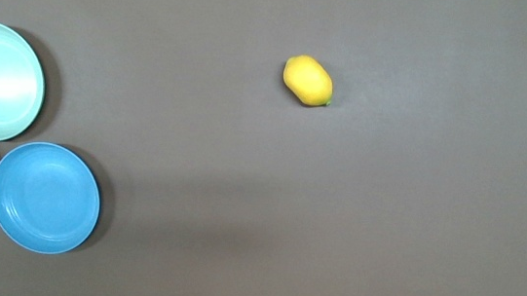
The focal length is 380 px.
If both were moved onto an empty tray, which would take up more of its surface, the lemon or the blue plate near <44, 188>? Answer: The blue plate
Is it a mistake to try to cover the blue plate near <44, 188> with a cloth cut exactly to the outline of the lemon? Answer: Yes
